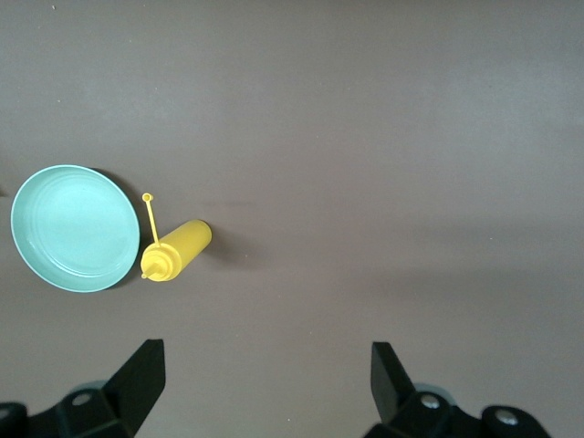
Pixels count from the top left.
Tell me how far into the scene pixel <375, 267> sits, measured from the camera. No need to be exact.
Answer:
55 centimeters
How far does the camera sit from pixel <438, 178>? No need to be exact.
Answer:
51 centimeters
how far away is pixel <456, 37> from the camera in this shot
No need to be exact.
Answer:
48 centimeters
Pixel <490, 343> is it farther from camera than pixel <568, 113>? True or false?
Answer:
true
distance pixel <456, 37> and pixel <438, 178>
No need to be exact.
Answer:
19 centimeters
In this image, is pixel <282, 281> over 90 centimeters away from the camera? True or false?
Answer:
false
